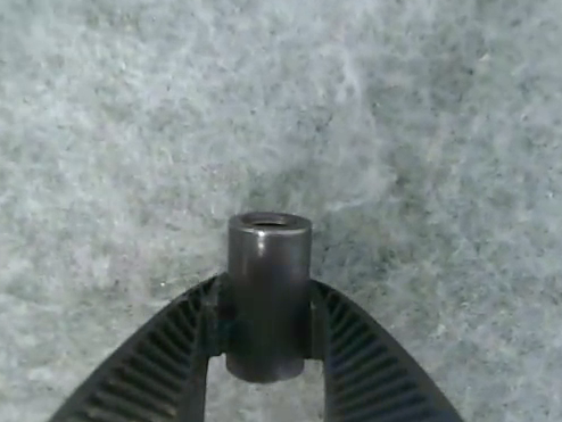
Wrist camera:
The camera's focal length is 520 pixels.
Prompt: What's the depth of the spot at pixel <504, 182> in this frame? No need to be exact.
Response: 14 cm

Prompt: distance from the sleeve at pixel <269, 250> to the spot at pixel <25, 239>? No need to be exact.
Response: 7 cm

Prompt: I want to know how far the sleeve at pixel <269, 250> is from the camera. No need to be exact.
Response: 11 cm

